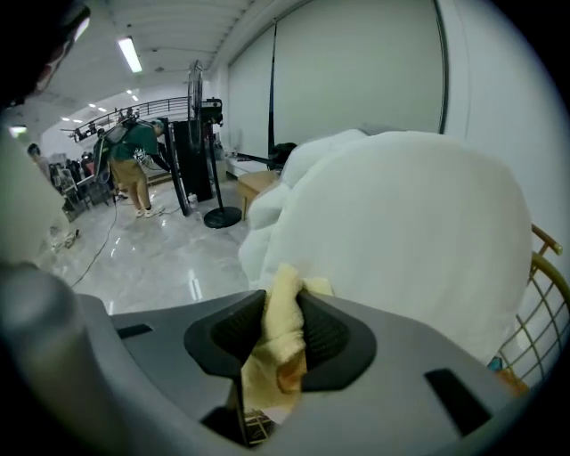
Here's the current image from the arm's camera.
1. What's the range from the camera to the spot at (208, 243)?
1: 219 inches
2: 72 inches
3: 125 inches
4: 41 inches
4
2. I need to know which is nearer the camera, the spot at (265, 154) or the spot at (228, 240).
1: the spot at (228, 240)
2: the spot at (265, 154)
1
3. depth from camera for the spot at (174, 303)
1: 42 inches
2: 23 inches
2
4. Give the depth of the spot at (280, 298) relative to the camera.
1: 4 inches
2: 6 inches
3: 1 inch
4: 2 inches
1
